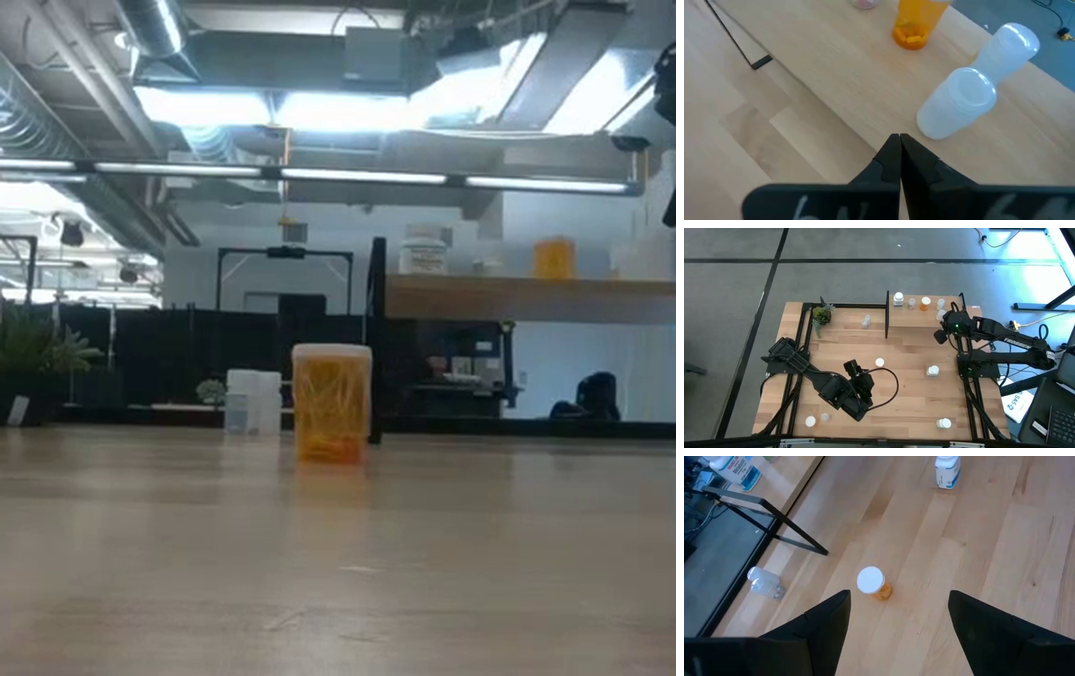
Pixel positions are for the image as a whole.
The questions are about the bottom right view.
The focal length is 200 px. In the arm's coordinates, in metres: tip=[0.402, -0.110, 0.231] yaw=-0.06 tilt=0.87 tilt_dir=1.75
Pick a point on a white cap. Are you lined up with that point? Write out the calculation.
White cap: at (873, 583)
Where the gripper would land if it went straight down: (929, 647)
Error right in the image ≈ -0.072 m
Error up in the image ≈ 0.091 m
Image right, in the arm's axes = (cos(yaw), sin(yaw)) = (cos(-0.06), sin(-0.06)) = (0.998, -0.060)
Image up, in the arm's axes = (-sin(yaw), cos(yaw)) = (0.060, 0.998)
Move = error right × image right + error up × image up = -0.072 × (0.998, -0.060) + 0.091 × (0.060, 0.998) = (-0.066, 0.095) m
New position = tip + move = (0.402, -0.110) + (-0.066, 0.095) = (0.336, -0.015) m
Length of the move = √((-0.066)² + 0.095²) = 0.116 m
Lined up (within 0.02 m)? 0.116 ≥ 0.02, so no
